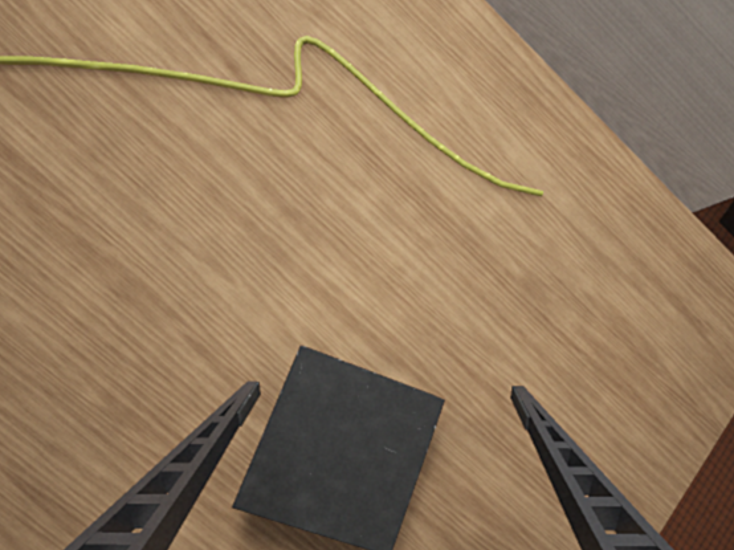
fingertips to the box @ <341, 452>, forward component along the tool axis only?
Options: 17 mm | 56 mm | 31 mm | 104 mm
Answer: 31 mm
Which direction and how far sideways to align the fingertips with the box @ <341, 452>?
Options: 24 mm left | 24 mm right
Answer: 24 mm left
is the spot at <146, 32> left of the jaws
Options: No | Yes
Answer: Yes
